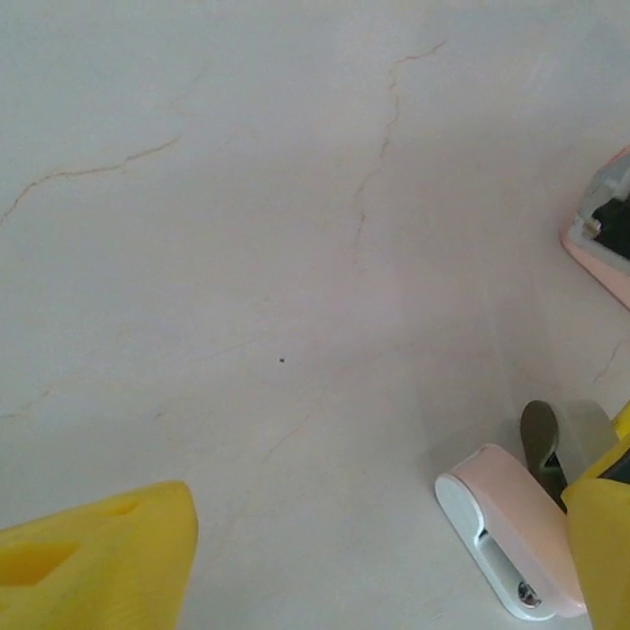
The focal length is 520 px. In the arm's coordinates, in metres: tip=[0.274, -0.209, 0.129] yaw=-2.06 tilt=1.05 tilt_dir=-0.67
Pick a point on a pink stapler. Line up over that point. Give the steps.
Pink stapler: at (530, 524)
Spot straight below the gripper: (293, 576)
Gap right in the image ≈ 0.077 m
Gap up in the image ≈ 0.014 m
Image right, in the arm's axes = (cos(yaw), sin(yaw)) = (cos(-2.06), sin(-2.06)) = (-0.470, -0.883)
Image up, in the arm's axes = (-sin(yaw), cos(yaw)) = (0.883, -0.470)
Move = gap right × image right + gap up × image up = 0.077 × (-0.470, -0.883) + 0.014 × (0.883, -0.470) = (-0.024, -0.075) m
Target = tip + move = (0.274, -0.209) + (-0.024, -0.075) = (0.250, -0.284) m
Distance to move = √((-0.024)² + (-0.075)²) = 0.079 m
Lined up before moving (within 0.02 m)? 0.079 ≥ 0.02, so no
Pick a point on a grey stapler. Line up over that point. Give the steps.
Grey stapler: at (579, 429)
Spot straight below the gripper: (293, 576)
Gap right in the image ≈ 0.107 m
Gap up in the image ≈ 0.051 m
Image right, in the arm's axes = (cos(yaw), sin(yaw)) = (cos(-2.06), sin(-2.06)) = (-0.470, -0.883)
Image up, in the arm's axes = (-sin(yaw), cos(yaw)) = (0.883, -0.470)
Move = gap right × image right + gap up × image up = 0.107 × (-0.470, -0.883) + 0.051 × (0.883, -0.470) = (-0.005, -0.118) m
Target = tip + move = (0.274, -0.209) + (-0.005, -0.118) = (0.269, -0.327) m
Distance to move = √((-0.005)² + (-0.118)²) = 0.118 m
Lined up before moving (within 0.02 m)? 0.118 ≥ 0.02, so no
